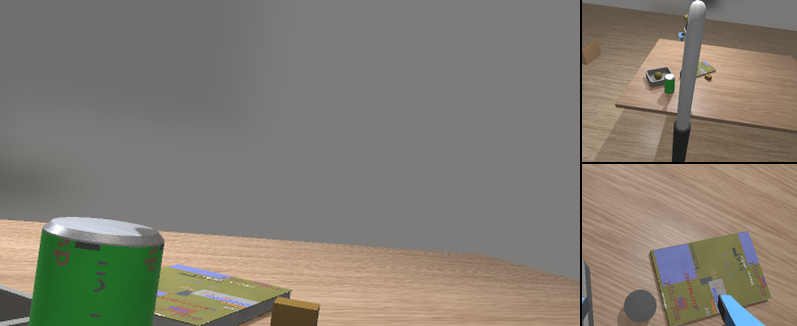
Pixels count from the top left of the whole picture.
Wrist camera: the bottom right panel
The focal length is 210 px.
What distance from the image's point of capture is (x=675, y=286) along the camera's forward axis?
417 millimetres

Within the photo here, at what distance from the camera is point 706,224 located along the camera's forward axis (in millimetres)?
504

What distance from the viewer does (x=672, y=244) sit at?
1.523 ft

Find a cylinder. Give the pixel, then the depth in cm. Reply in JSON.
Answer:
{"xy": [640, 306], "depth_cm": 35.5}

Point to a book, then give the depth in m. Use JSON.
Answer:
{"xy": [707, 276], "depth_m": 0.442}

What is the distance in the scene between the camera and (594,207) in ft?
1.468

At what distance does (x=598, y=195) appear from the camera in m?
0.459

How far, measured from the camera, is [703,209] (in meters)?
0.515

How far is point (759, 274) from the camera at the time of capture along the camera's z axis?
476mm
